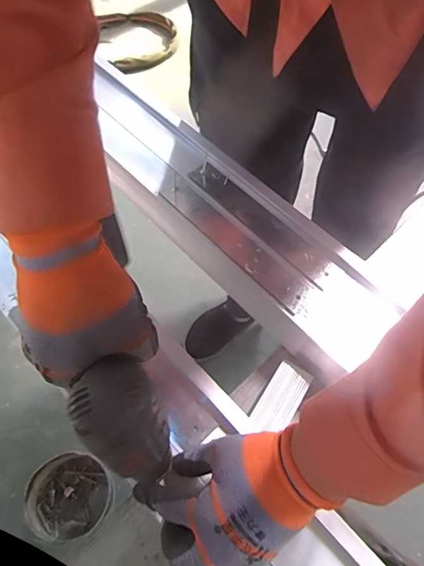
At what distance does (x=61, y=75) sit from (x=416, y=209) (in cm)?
65.3

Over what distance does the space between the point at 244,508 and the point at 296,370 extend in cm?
21.2

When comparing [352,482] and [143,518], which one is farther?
[143,518]

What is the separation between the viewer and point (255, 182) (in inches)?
23.92

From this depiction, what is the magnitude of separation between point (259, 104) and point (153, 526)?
0.576 m

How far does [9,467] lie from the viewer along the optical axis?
0.942 meters

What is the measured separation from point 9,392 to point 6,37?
98.9 cm

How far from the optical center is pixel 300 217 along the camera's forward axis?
1.970 ft

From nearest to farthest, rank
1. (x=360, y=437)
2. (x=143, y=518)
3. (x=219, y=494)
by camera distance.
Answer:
(x=360, y=437)
(x=219, y=494)
(x=143, y=518)

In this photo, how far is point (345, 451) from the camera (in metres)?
0.279

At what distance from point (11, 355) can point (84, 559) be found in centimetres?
76.4

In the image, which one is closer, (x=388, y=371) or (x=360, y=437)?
(x=388, y=371)

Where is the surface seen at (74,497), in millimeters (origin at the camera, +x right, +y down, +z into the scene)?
(-289, 449, 900)

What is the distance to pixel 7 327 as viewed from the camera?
1110 mm

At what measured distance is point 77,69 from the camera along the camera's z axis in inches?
9.36

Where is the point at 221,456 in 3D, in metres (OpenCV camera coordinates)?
(0.008, 0.141, 0.350)

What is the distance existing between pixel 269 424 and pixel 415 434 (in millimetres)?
261

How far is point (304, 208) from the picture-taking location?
89.9 cm

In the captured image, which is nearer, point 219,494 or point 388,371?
point 388,371

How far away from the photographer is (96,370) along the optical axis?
266 millimetres

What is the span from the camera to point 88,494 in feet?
3.019

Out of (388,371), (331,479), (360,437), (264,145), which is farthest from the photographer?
(264,145)

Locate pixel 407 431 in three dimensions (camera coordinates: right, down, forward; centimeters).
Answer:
(10.4, 7.9, 22.8)
